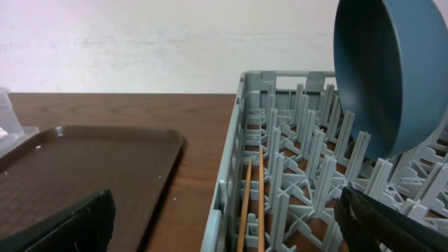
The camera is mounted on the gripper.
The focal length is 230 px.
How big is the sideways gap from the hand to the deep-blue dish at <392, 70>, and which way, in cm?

20.6 cm right

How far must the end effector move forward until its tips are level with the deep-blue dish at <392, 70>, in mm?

About 207 mm

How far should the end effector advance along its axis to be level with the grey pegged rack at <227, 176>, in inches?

About 4.0 in

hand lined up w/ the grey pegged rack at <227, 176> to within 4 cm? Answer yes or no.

No

